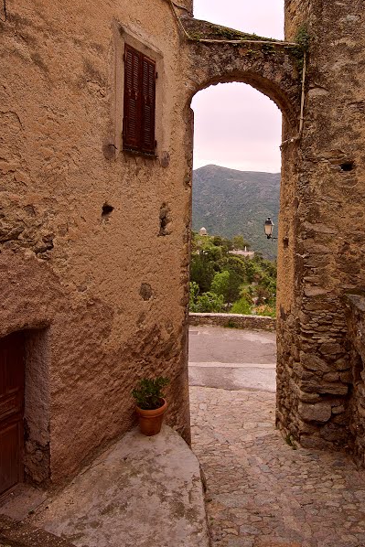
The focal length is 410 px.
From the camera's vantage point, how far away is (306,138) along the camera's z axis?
5.70 m

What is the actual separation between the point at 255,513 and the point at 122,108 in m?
4.58

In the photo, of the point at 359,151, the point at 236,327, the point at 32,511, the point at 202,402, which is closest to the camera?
the point at 32,511

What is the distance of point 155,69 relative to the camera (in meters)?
4.79

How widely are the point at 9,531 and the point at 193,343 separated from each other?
32.0 ft

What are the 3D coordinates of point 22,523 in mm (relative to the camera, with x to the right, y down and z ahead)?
(-817, 1270, 2449)

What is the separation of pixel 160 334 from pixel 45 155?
2.86 meters

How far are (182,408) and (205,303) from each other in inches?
428

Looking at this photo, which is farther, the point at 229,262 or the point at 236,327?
the point at 229,262

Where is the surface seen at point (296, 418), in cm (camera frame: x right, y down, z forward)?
(178, 216, 653)

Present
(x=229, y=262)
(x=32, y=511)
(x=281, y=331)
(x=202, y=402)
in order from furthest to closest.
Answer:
(x=229, y=262)
(x=202, y=402)
(x=281, y=331)
(x=32, y=511)

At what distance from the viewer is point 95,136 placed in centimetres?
394

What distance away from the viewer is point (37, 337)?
379cm

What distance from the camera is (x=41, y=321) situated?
11.9 ft

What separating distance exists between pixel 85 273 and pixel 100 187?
86 centimetres

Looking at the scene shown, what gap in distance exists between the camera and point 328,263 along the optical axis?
5.92 m

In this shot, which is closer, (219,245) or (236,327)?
(236,327)

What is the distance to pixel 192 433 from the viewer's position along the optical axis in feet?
23.5

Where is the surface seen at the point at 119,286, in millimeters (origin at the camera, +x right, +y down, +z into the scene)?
(-668, 106, 4581)

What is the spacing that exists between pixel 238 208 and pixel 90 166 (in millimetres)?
49584

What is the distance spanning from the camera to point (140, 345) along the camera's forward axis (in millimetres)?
5090

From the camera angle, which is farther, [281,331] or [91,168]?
[281,331]

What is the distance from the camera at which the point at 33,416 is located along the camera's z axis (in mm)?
3943
